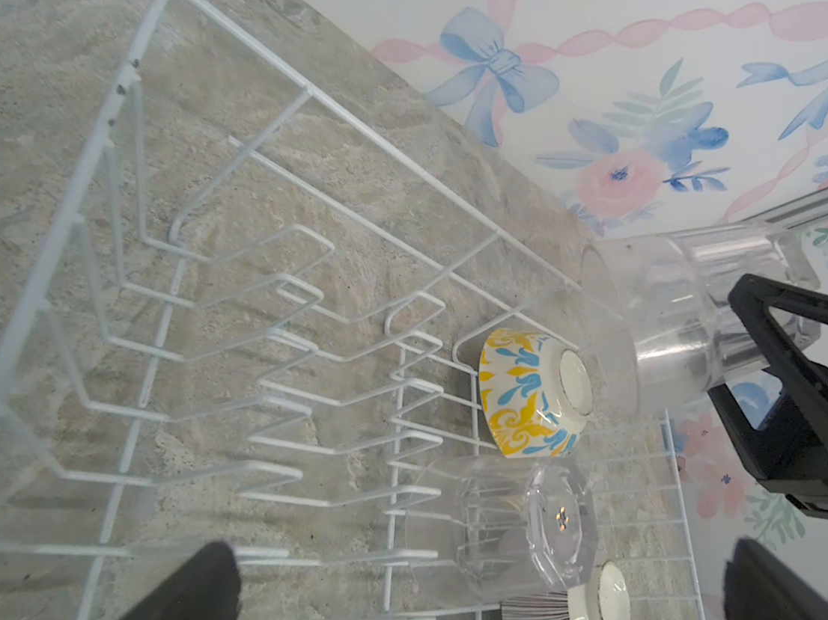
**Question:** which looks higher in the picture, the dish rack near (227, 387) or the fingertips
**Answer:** the dish rack near (227, 387)

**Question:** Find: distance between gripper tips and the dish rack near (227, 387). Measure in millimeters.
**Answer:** 226 millimetres

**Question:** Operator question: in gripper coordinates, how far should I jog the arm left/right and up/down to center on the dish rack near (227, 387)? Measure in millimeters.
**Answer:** 136 millimetres left, then 84 millimetres down

